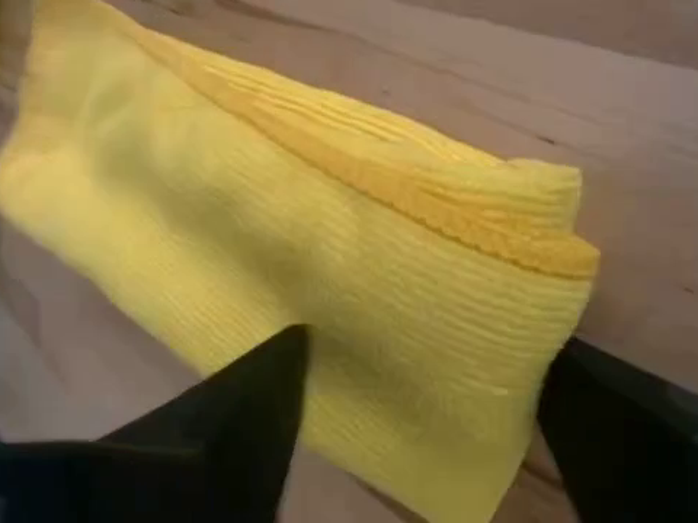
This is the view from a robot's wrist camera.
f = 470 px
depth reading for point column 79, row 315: 8.9 inches
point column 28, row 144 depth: 7.6 inches
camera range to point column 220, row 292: 5.3 inches
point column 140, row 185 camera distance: 6.0 inches
